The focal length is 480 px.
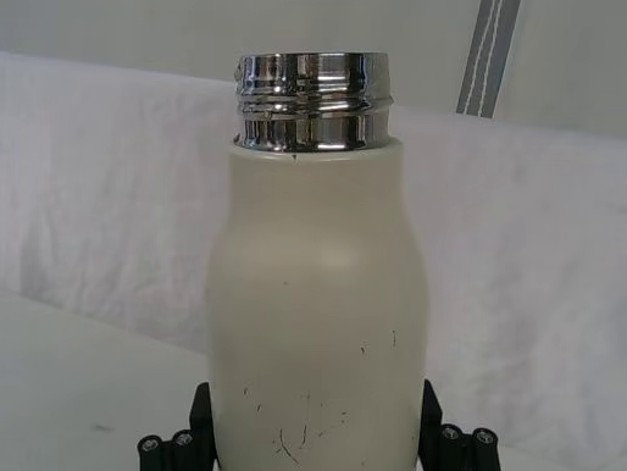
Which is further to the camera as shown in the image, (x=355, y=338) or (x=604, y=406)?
(x=604, y=406)

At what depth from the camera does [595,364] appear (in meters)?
0.508

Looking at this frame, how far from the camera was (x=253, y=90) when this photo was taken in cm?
12.1

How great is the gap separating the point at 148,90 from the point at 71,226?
221 millimetres

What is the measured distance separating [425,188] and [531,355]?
213 millimetres

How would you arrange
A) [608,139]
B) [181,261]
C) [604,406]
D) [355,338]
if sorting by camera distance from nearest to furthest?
[355,338]
[608,139]
[604,406]
[181,261]

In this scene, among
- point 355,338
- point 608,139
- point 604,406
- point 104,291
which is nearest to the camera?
point 355,338

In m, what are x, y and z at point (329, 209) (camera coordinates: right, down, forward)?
(0.004, -0.006, 0.120)

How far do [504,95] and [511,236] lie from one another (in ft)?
0.920

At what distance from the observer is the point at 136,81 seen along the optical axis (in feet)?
1.936

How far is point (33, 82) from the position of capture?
24.78 inches

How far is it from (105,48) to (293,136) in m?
0.897

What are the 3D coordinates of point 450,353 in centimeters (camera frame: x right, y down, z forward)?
(15.3, 13.2, 54.1)

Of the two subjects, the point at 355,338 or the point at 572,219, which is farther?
the point at 572,219

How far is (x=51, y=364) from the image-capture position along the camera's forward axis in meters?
0.479

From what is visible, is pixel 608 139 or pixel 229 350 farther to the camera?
pixel 608 139

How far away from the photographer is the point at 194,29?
0.817 metres

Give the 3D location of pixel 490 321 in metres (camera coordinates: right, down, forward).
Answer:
(0.192, 0.093, 0.525)

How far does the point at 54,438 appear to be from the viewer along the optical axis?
1.241 feet

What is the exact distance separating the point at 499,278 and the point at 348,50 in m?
0.431

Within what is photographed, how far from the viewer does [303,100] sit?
0.116 metres

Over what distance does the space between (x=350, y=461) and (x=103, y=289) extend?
1.968 feet

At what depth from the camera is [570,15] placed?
659 mm
